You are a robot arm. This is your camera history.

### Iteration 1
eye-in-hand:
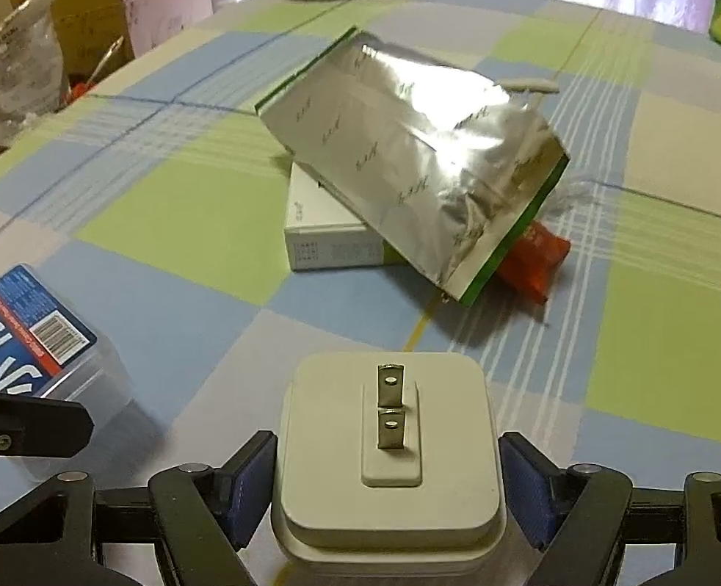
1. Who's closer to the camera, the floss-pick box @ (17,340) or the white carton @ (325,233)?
the floss-pick box
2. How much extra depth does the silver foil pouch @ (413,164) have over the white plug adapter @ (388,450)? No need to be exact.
101 millimetres
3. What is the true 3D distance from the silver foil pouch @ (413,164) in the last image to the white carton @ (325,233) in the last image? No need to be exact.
56 millimetres
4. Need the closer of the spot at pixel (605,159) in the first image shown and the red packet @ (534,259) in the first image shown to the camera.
the red packet @ (534,259) in the first image shown

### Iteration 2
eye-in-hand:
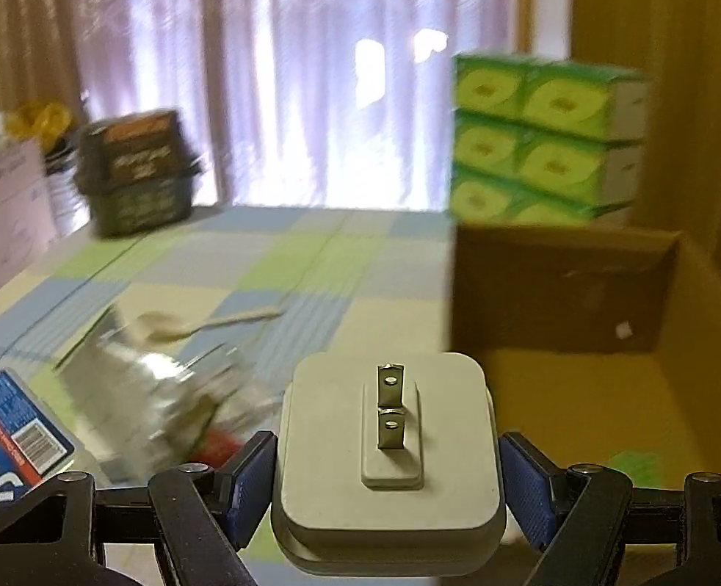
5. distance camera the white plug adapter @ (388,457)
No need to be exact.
121 millimetres
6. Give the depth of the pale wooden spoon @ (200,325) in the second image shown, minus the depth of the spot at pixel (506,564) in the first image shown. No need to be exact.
432 millimetres

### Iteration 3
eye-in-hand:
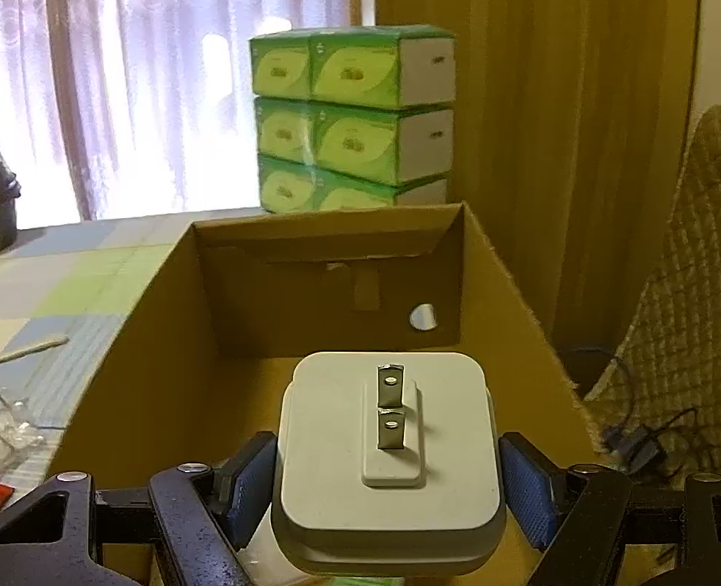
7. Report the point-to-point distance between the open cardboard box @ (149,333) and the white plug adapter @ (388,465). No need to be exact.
239 millimetres
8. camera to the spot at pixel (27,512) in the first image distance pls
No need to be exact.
71 millimetres
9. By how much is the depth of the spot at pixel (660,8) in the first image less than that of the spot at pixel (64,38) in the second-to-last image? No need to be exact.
407 millimetres
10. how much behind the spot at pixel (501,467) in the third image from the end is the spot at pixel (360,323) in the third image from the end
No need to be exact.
122 millimetres
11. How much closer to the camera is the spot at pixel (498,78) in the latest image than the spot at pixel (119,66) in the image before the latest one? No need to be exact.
909 millimetres
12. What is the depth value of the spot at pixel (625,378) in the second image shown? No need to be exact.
465 millimetres
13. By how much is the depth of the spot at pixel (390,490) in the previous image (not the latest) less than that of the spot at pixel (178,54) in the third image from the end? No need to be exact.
410 millimetres
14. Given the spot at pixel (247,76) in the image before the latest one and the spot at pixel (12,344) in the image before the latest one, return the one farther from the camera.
the spot at pixel (247,76) in the image before the latest one
